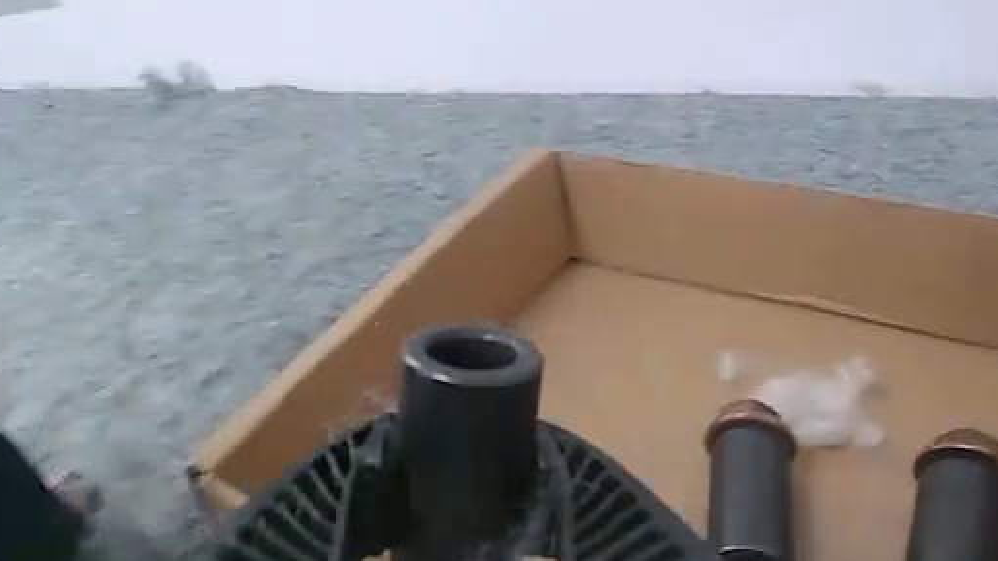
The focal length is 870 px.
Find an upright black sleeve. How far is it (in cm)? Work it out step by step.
Pixel: (466, 455)
Opposite edges: (406, 468), (536, 473)
Apparent span = sqrt((536 - 406)^2 + (473 - 468)^2) = 130 px
Actual span: about 1.7 cm
Depth = focal length * actual span / apparent span = 870 * 1.7 / 130 = 11.4 cm
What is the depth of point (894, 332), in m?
0.247
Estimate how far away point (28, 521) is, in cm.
18.1
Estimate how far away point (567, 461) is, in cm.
11.2
